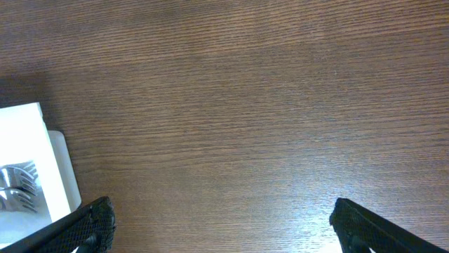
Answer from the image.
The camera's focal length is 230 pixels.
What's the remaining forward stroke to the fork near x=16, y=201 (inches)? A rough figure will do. about 4 in
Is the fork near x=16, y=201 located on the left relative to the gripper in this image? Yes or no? yes
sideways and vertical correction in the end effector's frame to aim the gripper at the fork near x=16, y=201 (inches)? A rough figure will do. left by 8 in and down by 4 in
